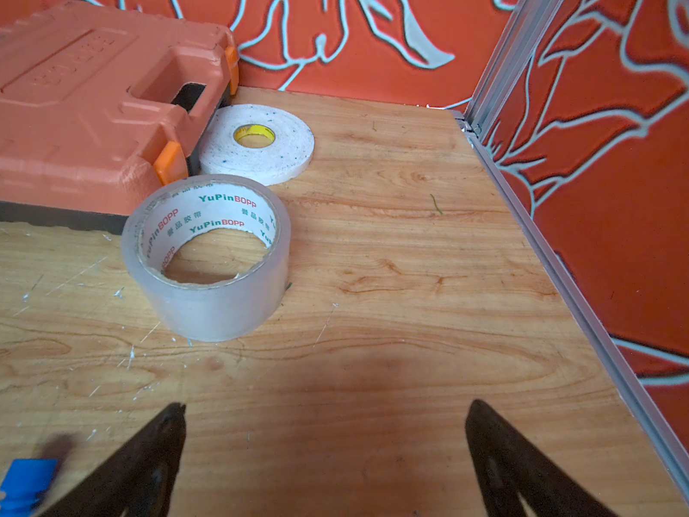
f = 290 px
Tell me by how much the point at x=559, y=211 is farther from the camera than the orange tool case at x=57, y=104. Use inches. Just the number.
5.9
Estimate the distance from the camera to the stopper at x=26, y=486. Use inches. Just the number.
4.5
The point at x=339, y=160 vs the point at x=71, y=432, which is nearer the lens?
point at x=71, y=432
